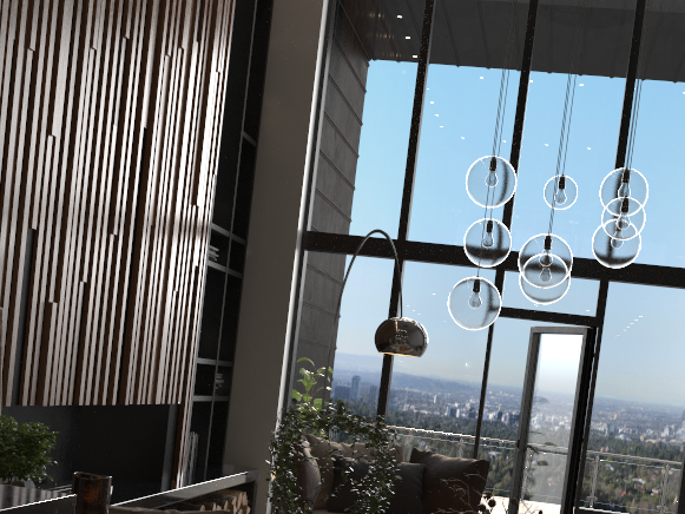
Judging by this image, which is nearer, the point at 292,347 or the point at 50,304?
the point at 50,304

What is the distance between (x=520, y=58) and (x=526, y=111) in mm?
440

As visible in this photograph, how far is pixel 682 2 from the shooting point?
8.76 meters

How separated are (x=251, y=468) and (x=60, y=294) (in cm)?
370

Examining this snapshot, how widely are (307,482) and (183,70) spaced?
2.67 m

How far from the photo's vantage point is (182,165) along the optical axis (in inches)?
269

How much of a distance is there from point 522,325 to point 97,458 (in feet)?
65.6

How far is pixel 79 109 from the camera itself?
540cm

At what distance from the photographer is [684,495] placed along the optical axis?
8105mm

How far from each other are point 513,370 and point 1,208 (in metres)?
21.9

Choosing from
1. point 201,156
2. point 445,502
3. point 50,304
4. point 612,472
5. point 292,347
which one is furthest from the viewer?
point 292,347

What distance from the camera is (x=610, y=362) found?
847 centimetres

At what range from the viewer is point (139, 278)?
6.23m

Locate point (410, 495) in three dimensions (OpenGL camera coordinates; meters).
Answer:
(0.46, -1.59, -6.79)

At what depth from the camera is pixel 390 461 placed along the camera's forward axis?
280cm

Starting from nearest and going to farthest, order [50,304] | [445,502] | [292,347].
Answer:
[50,304]
[445,502]
[292,347]

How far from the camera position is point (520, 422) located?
30.0 feet

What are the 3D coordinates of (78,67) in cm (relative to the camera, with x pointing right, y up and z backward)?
(-130, 91, -542)

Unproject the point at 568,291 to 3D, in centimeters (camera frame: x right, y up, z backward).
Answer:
(188, -29, -861)

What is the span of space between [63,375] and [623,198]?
294cm

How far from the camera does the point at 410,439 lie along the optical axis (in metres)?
8.70

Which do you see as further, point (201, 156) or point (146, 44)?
point (201, 156)
